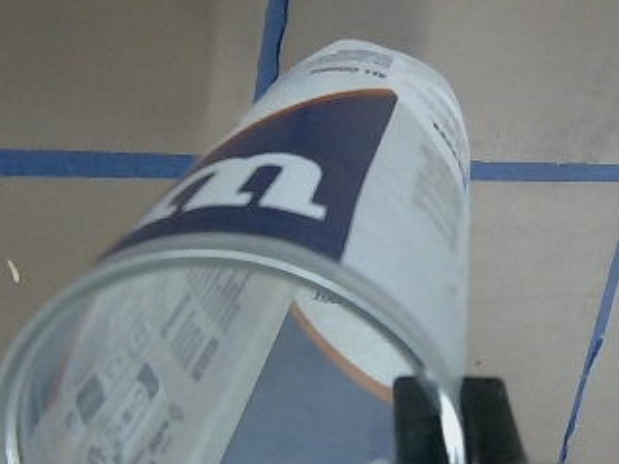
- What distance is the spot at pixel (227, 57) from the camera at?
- Looks like 348 mm.
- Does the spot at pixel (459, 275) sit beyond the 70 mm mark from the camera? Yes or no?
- Yes
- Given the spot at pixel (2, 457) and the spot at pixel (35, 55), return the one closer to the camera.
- The spot at pixel (2, 457) is the nearer one.
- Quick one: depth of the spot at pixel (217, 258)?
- The camera is 131 mm from the spot at pixel (217, 258).
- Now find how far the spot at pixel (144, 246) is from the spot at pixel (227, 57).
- Close to 221 mm.
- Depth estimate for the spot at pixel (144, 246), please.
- I'd say 138 mm.
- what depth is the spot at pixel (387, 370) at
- It's roughly 232 mm from the lens.
